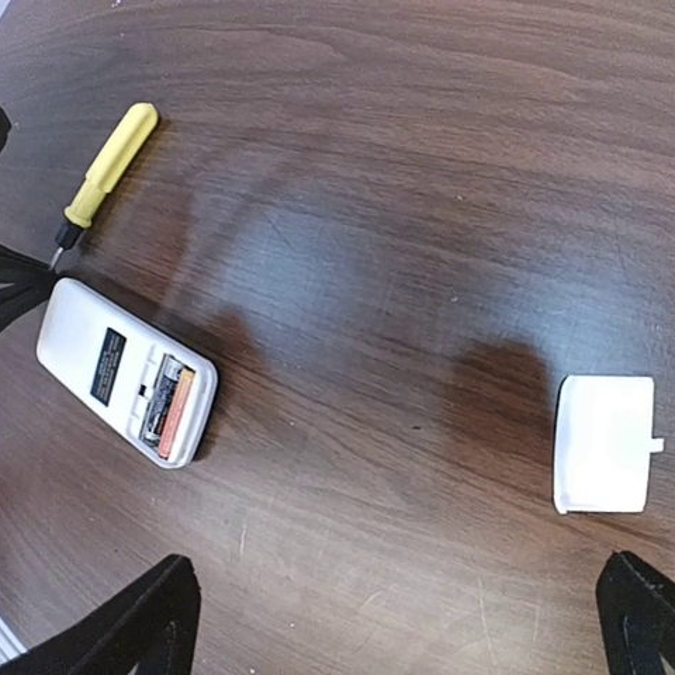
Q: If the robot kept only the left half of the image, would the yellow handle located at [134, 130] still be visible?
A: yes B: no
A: A
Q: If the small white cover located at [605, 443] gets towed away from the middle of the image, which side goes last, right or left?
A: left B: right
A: A
